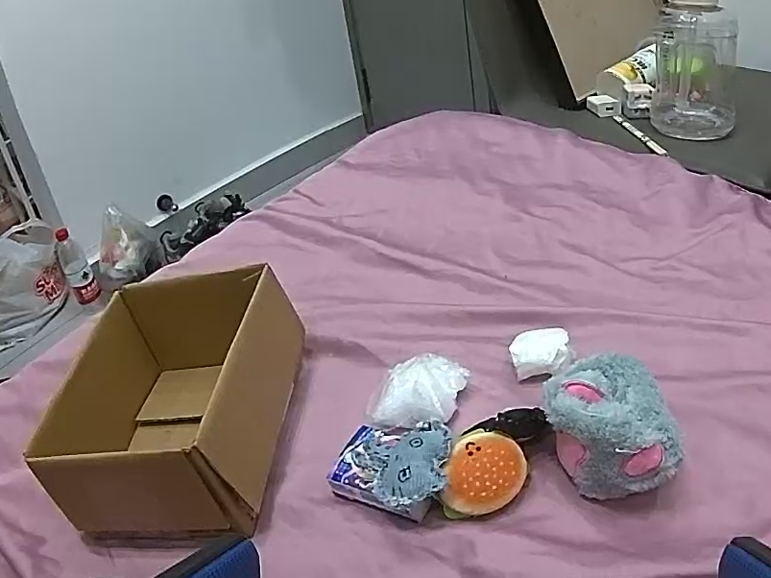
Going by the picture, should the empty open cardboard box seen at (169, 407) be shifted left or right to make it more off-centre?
Left
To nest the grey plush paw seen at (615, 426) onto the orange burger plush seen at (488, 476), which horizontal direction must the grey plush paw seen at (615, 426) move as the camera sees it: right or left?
Left
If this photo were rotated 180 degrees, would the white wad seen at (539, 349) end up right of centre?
No
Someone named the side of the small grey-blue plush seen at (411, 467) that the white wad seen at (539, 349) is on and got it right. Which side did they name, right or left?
Right
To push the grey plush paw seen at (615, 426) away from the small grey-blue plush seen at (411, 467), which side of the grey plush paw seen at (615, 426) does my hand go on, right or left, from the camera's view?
Left
